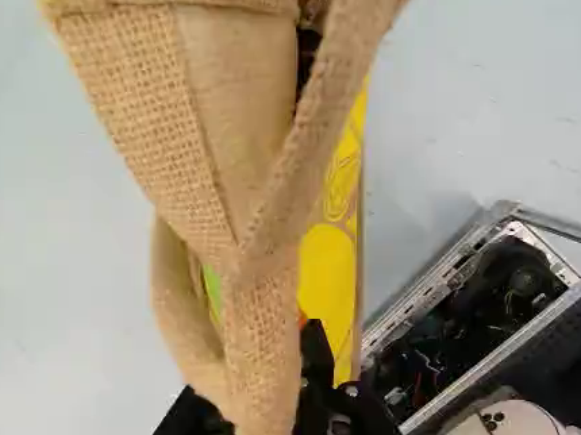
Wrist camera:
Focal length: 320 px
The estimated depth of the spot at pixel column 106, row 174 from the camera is 0.652m.
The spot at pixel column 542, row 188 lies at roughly 0.659m from the camera.
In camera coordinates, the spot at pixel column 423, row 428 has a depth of 0.408m.
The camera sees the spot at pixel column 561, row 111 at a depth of 0.633m.
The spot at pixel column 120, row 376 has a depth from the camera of 0.749m.
